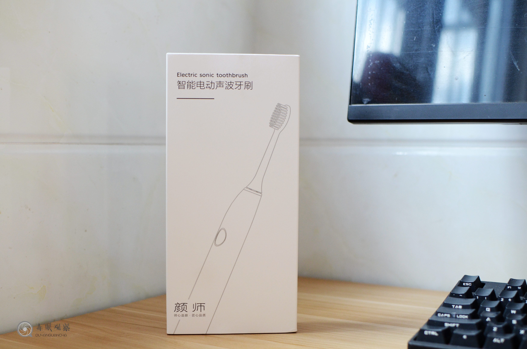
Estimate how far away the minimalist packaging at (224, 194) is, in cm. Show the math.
Opposite edges: (231, 54), (231, 333)
Physical span: about 24.8 cm
Span in pixels = 333 - 54 = 279 px
Focal length: about 760 px
Distance = focal length * physical span / span in pixels = 760 * 24.8 / 279 = 67.6 cm
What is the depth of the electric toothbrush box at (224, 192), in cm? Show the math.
Opposite edges: (231, 54), (231, 333)
Physical span: about 24.8 cm
Span in pixels = 333 - 54 = 279 px
Distance = focal length * physical span / span in pixels = 760 * 24.8 / 279 = 67.6 cm
